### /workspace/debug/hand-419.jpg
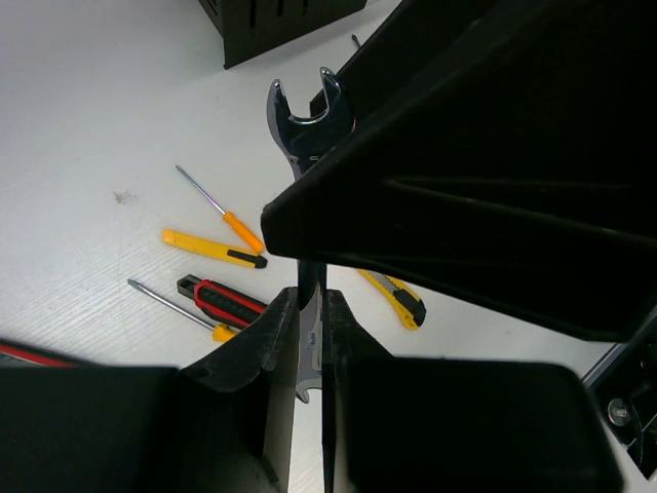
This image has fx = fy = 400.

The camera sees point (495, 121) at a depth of 66 mm.
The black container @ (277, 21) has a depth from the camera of 401 mm.
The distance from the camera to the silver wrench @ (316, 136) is 120 mm.
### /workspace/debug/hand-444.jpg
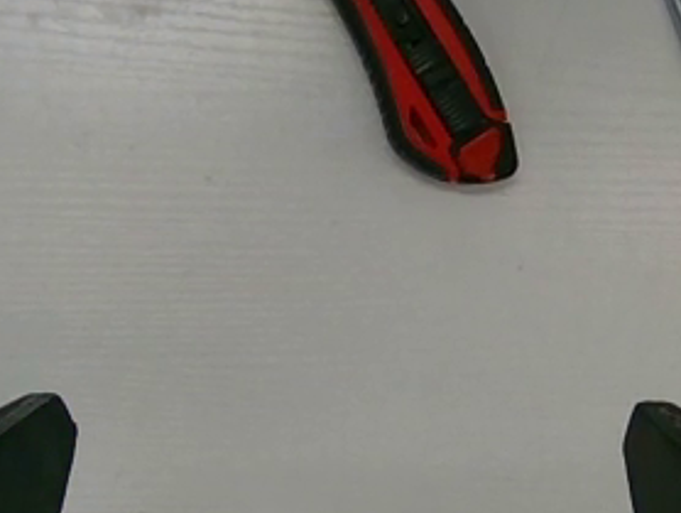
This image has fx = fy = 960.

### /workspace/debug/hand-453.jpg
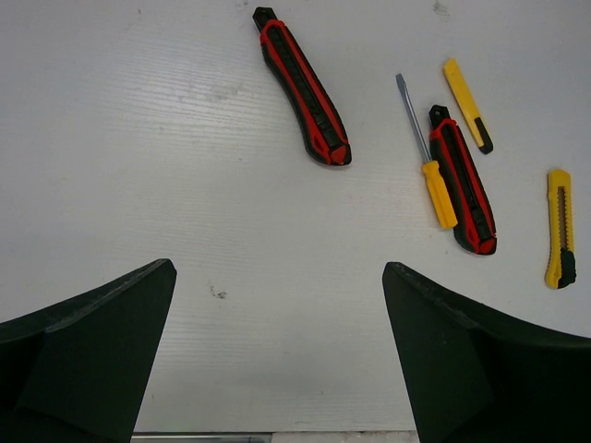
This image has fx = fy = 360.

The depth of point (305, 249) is 351 mm.
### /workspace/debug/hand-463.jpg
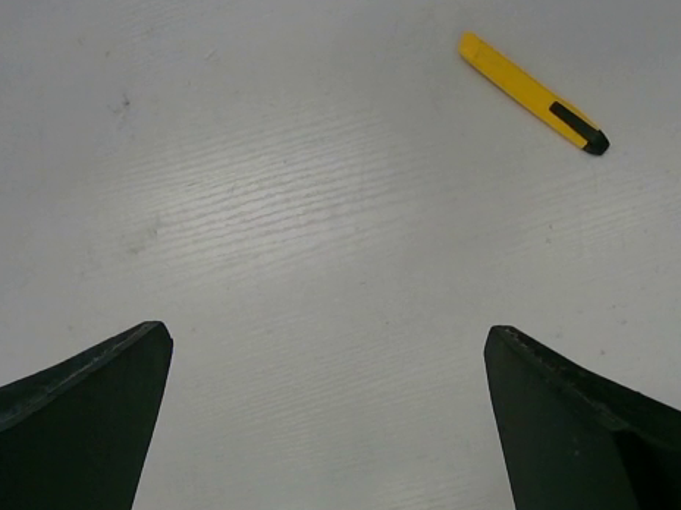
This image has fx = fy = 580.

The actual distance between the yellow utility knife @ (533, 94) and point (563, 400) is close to 259 mm.
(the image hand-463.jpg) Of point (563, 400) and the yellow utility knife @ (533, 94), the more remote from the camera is the yellow utility knife @ (533, 94).
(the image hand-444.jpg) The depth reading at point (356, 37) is 322 mm.
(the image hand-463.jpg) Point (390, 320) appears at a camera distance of 321 mm.
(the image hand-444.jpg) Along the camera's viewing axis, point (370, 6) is 315 mm out.
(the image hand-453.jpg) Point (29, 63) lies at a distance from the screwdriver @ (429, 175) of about 377 mm.
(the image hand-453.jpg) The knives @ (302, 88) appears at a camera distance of 326 mm.
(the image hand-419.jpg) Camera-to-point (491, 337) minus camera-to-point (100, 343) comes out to 74 mm.
